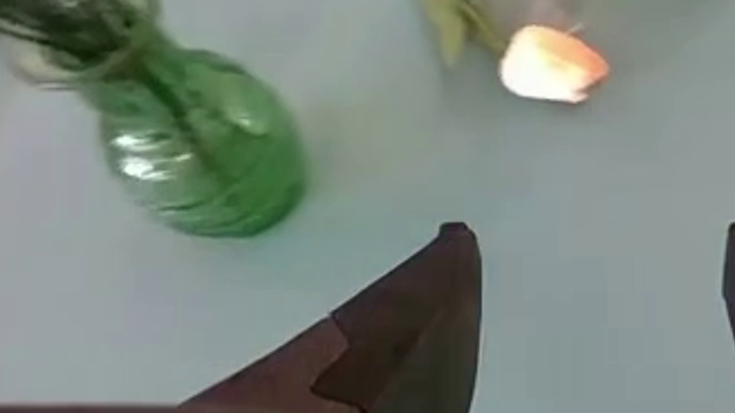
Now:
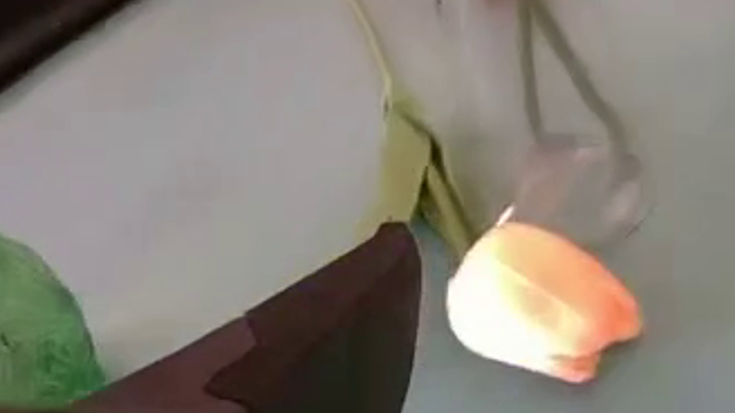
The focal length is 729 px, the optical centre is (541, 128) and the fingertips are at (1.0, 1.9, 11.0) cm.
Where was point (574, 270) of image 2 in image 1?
[568, 46]
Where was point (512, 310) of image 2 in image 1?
[544, 71]
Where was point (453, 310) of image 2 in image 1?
[508, 77]
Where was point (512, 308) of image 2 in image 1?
[544, 70]
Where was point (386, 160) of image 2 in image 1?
out of view
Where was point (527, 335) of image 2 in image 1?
[554, 83]
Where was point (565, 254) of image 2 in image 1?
[561, 38]
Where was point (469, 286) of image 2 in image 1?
[518, 63]
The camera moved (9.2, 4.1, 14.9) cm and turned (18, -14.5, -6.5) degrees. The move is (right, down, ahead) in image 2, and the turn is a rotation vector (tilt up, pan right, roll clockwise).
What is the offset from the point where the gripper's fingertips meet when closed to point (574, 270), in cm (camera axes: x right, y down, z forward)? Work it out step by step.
Same point in image 1: (568, 46)
Lens distortion: small
Corrected for the turn = (568, 46) rotated by (-18, 14.5, 6.5) degrees = (758, 295)
Shift in x = 758 - 574 = 184 px
Pixels from centre = 758 - 541 = 217 px
Depth = (focal length * move right - pixels from centre * move ahead) / shift = (729 * 9.2 - 217 * 14.9) / 184 = (6706.8 - 3233.3) / 184 = 3473.5 / 184 = 18.9 cm
Right of the camera = (x - centre x) * depth / focal length = (574 - 541) * 18.9 / 729 = 0.9 cm
Down from the camera = (y - centre y) * depth / focal length = (270 - 128) * 18.9 / 729 = 3.7 cm
From the fingertips = (right, down, depth) - fingertips = (0.9, 3.7, 18.9) - (1.0, 1.9, 11.0) = (-0.1, 1.8, 7.9) cm
Between the fingers? no
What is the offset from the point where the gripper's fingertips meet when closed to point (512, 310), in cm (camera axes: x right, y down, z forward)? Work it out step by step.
Same point in image 1: (544, 71)
Lens distortion: small
Corrected for the turn = (544, 71) rotated by (-18, 14.5, 6.5) degrees = (730, 318)
Shift in x = 730 - 512 = 218 px
Pixels from centre = 730 - 541 = 189 px
Depth = (focal length * move right - pixels from centre * move ahead) / shift = (729 * 9.2 - 189 * 14.9) / 218 = (6706.8 - 2816.1) / 218 = 3890.7 / 218 = 17.8 cm
Right of the camera = (x - centre x) * depth / focal length = (512 - 541) * 17.8 / 729 = -0.7 cm
Down from the camera = (y - centre y) * depth / focal length = (310 - 128) * 17.8 / 729 = 4.4 cm
From the fingertips = (right, down, depth) - fingertips = (-0.7, 4.4, 17.8) - (1.0, 1.9, 11.0) = (-1.7, 2.5, 6.8) cm
Between the fingers? no
